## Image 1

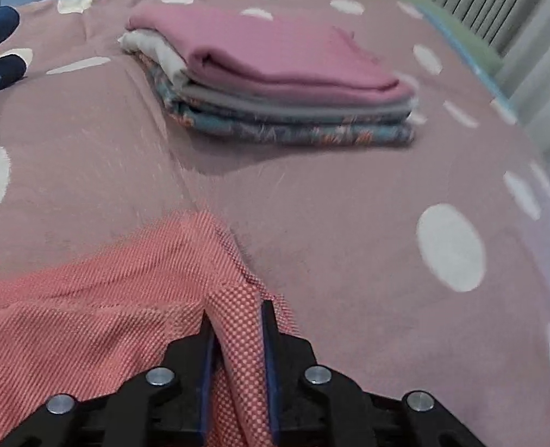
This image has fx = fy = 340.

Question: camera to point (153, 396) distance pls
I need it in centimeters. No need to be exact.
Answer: Depth: 7cm.

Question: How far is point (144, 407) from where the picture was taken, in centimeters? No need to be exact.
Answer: It's 6cm away.

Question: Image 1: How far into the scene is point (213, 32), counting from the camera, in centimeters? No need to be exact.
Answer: It's about 19cm away.

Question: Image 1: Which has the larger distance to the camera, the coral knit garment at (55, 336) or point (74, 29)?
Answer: Farther: point (74, 29)

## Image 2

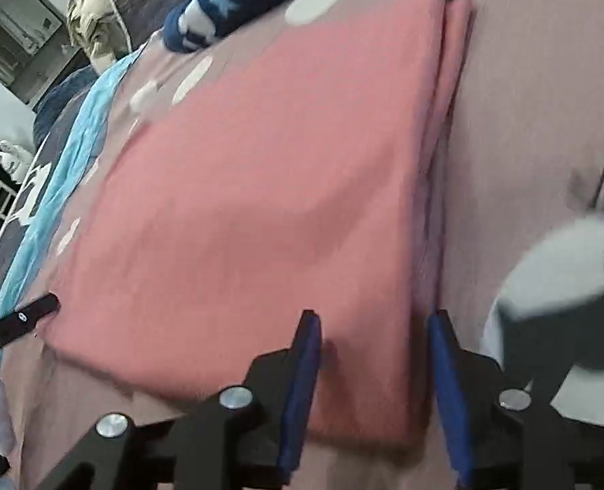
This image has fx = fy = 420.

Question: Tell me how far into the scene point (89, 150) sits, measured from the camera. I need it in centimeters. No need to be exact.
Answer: 76cm, roughly.

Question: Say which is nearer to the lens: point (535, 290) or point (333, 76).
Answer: Point (535, 290) is nearer.

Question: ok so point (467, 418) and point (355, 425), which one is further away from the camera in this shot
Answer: Point (355, 425) is deeper.

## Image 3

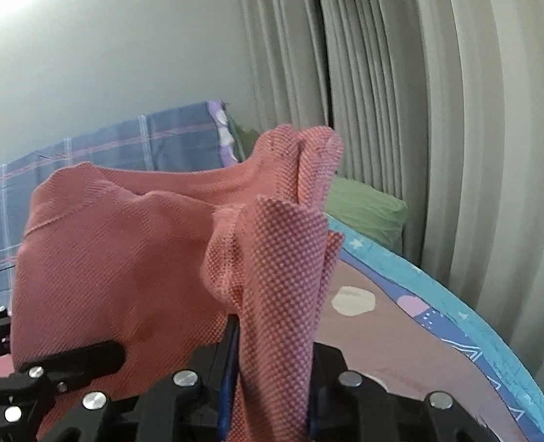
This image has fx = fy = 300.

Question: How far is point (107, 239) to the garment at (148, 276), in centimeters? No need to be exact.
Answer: Close to 3cm.

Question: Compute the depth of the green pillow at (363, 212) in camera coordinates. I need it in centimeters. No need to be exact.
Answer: Close to 67cm.

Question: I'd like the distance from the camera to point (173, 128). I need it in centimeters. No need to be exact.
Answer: Point (173, 128) sits about 107cm away.

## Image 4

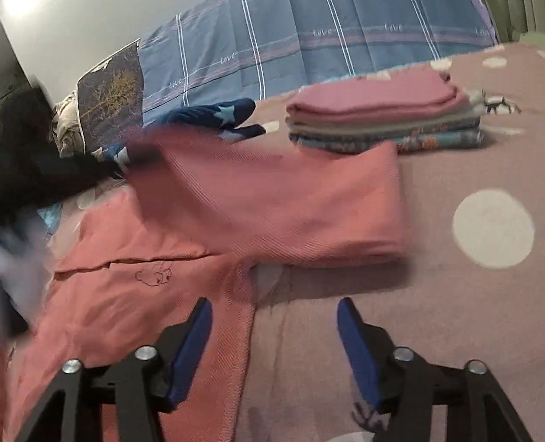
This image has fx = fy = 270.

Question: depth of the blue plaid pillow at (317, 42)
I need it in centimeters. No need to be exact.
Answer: The blue plaid pillow at (317, 42) sits about 74cm away.

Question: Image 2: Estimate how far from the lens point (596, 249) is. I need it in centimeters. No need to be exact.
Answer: The depth is 10cm.

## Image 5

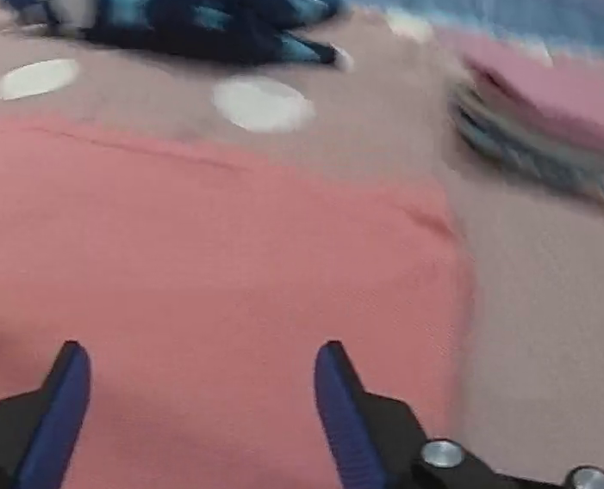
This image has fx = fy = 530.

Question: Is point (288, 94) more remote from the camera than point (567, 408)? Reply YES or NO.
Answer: YES.

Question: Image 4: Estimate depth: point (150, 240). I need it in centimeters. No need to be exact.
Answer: Roughly 29cm.

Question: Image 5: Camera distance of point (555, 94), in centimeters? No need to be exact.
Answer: Approximately 34cm.

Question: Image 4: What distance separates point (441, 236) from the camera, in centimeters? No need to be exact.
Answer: Estimated at 16cm.

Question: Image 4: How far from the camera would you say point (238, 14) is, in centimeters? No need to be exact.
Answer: Approximately 78cm.

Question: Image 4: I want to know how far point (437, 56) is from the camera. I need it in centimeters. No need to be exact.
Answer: 63cm from the camera.

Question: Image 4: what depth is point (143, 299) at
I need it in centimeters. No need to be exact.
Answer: Close to 23cm.

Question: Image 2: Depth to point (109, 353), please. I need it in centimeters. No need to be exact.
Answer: Roughly 23cm from the viewpoint.

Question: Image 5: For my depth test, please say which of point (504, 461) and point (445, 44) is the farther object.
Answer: point (445, 44)

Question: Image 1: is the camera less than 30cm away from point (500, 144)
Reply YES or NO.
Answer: NO.

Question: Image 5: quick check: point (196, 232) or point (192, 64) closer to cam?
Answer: Point (196, 232) is closest.

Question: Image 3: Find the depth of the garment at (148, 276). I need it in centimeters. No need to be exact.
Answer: Around 14cm.

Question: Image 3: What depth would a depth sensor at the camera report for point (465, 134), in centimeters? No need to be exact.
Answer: About 59cm.

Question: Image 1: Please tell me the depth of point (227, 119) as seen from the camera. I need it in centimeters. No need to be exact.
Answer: 21cm.

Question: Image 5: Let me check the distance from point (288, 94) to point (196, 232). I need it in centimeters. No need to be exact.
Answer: Estimated: 18cm.

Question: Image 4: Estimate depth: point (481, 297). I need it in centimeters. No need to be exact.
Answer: About 12cm from the camera.

